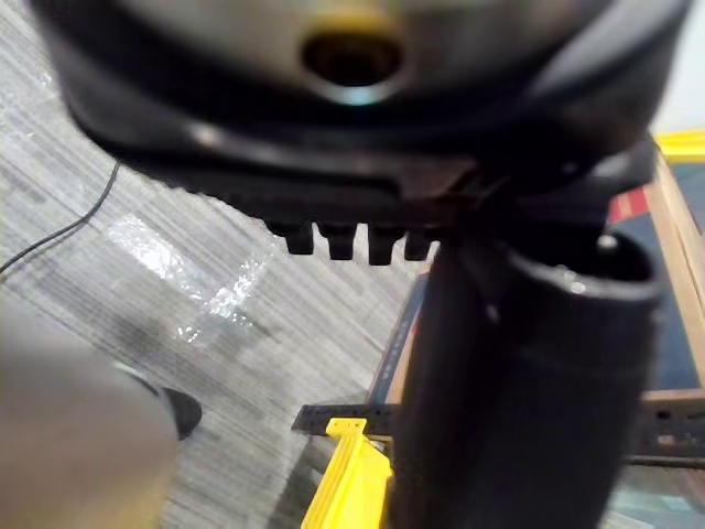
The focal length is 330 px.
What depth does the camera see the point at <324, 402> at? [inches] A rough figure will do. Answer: 27 inches
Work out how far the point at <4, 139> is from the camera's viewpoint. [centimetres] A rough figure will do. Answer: 51 centimetres
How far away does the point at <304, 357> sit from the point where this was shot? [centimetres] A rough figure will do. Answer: 69 centimetres
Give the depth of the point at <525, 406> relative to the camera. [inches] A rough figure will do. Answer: 2 inches
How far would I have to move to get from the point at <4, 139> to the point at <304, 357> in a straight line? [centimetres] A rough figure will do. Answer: 62 centimetres
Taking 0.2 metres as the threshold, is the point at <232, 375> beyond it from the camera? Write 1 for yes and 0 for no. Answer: 1
